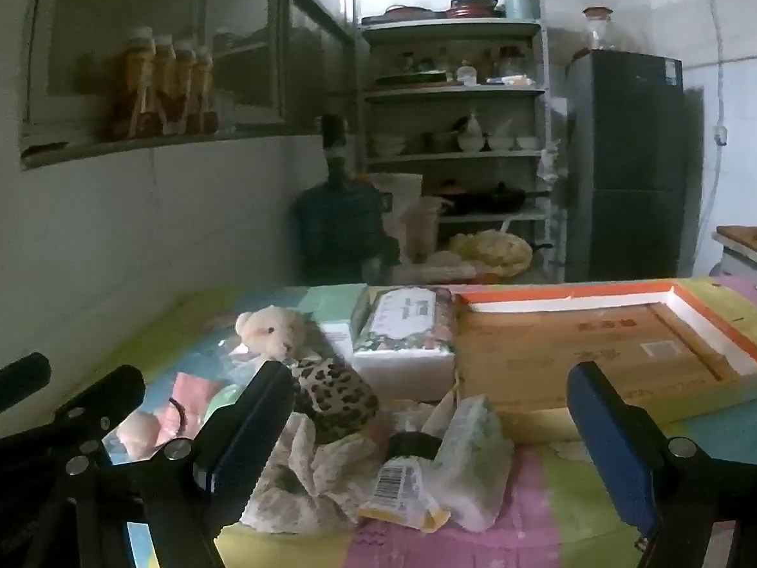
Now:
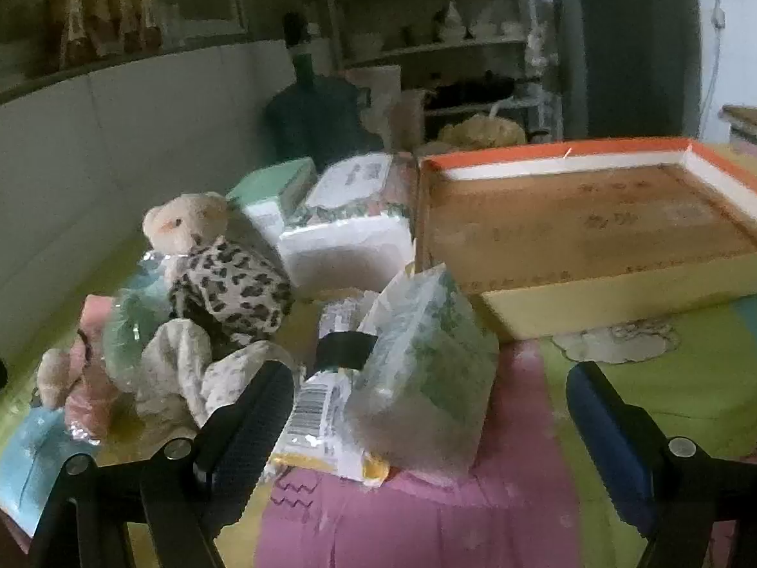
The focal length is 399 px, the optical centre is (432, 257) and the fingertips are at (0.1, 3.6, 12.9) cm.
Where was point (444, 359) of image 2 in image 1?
[483, 453]
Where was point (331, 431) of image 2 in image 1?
[406, 495]
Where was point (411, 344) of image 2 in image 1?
[468, 444]
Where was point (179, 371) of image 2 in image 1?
[293, 450]
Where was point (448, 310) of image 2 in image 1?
[487, 423]
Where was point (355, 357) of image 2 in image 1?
[422, 449]
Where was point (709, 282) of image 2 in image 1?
[667, 405]
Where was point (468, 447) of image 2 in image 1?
[494, 508]
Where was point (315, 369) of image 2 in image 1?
[390, 454]
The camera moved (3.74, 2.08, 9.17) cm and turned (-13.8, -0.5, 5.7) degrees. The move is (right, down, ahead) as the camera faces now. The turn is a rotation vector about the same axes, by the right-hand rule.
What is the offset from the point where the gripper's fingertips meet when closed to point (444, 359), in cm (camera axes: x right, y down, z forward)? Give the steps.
Same point in image 1: (483, 453)
Lens distortion: too large to triangulate
Estimated depth: about 14.2 cm
Right of the camera = (x - centre x) * depth / focal length = (444 - 432) * 14.2 / 399 = 0.4 cm
Down from the camera = (y - centre y) * depth / focal length = (359 - 257) * 14.2 / 399 = 3.6 cm
From the fingertips = (right, down, depth) - fingertips = (0.4, 3.6, 14.2) - (0.1, 3.6, 12.9) = (0.3, 0.0, 1.3) cm
Is that point where the fingertips would close? maybe
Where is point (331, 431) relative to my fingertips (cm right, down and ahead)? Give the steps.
Same point in image 1: (406, 495)
Lens distortion: too large to triangulate
Estimated depth: about 14.2 cm
Right of the camera: about -3.9 cm
Down from the camera: about 6.8 cm
From the fingertips = (right, down, depth) - fingertips = (-3.9, 6.8, 14.2) - (0.1, 3.6, 12.9) = (-4.0, 3.2, 1.3) cm
Is that point where the fingertips would close? no
